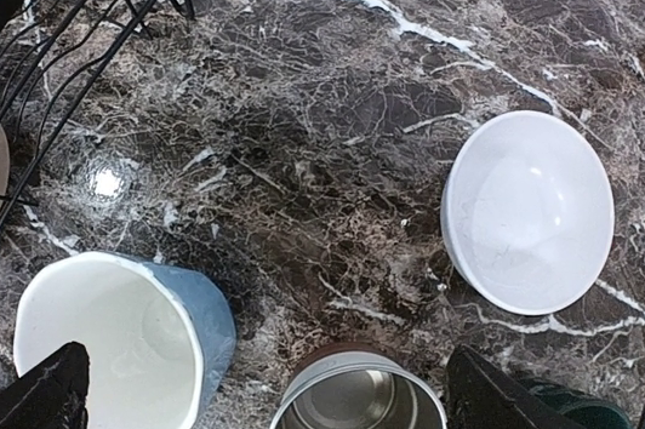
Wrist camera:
Q: If you reflected this image in a mirror held along its side edge, would the reflection show the dark green mug near (x=575, y=405) to the left or right of the light blue ceramic mug near (x=154, y=324)?
A: Left.
Q: Someone meant to say 'the right one' of the dark green mug near (x=575, y=405) and the light blue ceramic mug near (x=154, y=324), as the camera sees them, but said 'the left one' by mistake. Which did they intend, the dark green mug near (x=575, y=405) or the light blue ceramic mug near (x=154, y=324)?
A: The dark green mug.
Q: If the robot collected items in top-down order as shown in the photo, which of the dark green mug near (x=575, y=405) or the light blue ceramic mug near (x=154, y=324) would be collected later?
A: The dark green mug.
